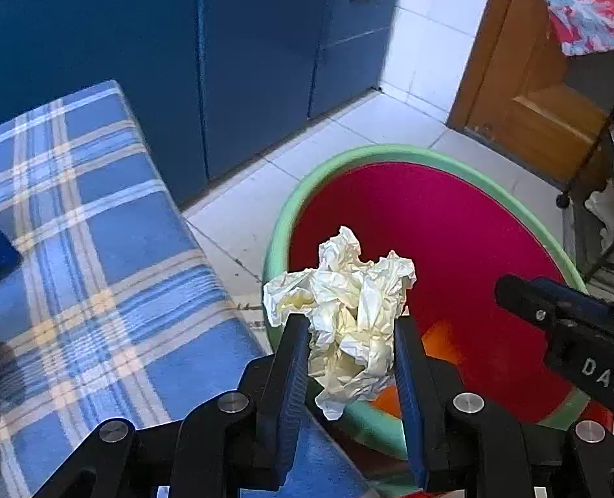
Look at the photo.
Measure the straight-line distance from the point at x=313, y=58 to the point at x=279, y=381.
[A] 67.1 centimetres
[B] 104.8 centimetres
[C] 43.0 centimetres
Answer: B
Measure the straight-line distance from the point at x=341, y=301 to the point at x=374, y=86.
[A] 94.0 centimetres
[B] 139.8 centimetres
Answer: B
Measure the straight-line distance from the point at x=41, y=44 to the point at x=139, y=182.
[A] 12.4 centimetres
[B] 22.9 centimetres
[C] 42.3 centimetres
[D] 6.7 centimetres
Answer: C
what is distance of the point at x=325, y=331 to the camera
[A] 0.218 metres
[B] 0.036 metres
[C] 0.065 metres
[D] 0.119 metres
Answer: D
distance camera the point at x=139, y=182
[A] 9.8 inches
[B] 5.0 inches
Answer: A
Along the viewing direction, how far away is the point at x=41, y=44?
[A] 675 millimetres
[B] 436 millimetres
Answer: B
